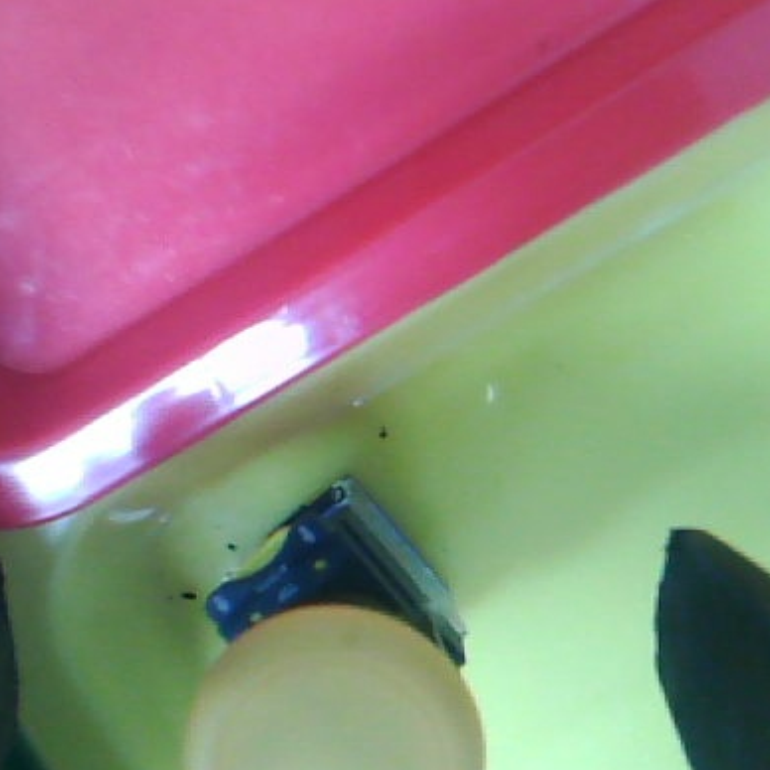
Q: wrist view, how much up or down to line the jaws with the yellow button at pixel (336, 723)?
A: Down by 13 millimeters.
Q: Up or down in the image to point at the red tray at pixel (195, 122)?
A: Up.
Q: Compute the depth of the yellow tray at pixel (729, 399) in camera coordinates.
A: Approximately 189 millimeters.
